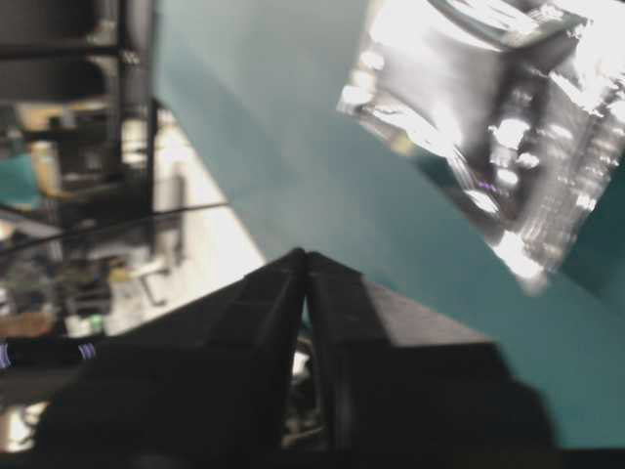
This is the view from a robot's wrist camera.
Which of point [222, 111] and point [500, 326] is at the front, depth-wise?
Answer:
Point [500, 326].
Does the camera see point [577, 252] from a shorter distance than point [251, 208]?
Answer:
Yes.
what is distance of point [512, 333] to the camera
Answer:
Approx. 294 mm.
